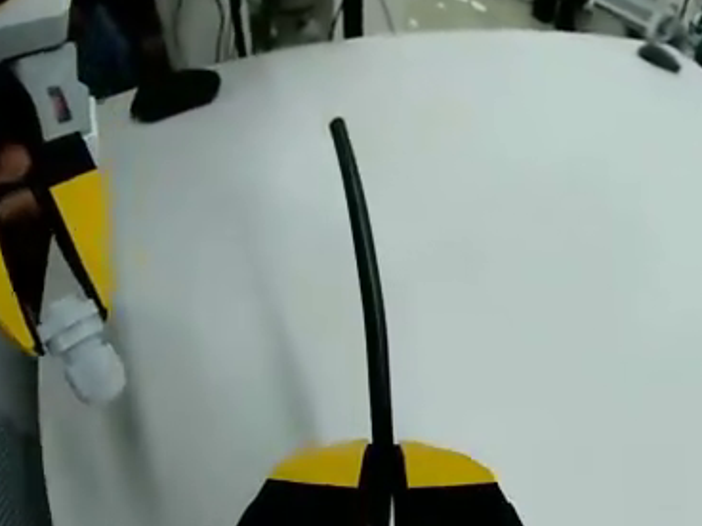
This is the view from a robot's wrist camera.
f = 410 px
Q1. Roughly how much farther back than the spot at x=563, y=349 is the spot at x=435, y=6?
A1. Roughly 101.3 in.

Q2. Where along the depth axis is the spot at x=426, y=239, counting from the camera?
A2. Roughly 10.3 in.

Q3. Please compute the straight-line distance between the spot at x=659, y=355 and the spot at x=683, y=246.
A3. Roughly 5.0 in.

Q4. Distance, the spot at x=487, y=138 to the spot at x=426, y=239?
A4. Roughly 5.6 in.

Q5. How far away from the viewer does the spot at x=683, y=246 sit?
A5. Roughly 10.2 in.

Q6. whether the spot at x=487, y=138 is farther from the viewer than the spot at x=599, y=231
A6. Yes.

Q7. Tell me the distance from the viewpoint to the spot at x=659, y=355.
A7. Roughly 8.0 in.

